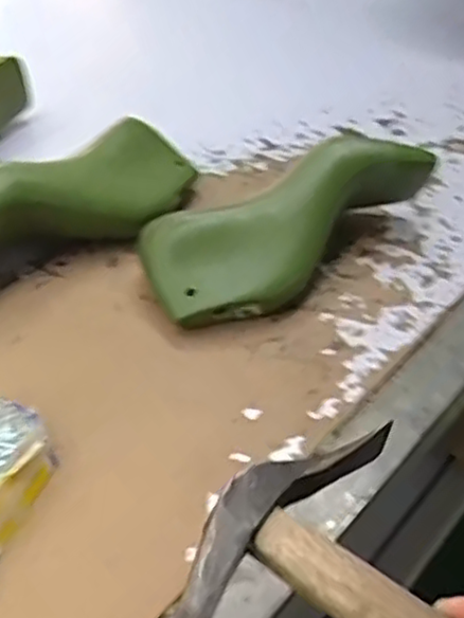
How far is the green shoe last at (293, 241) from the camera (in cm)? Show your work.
Edges: (152, 288), (435, 159)
Physical size ≈ 22.6 cm
Size in the image = √((435 − 152)² + (288 − 159)²) = 311 px
Focal length ≈ 750 px
Distance from the camera = focal length × physical size ÷ size in the image = 750 × 22.6 ÷ 311 = 54.5 cm
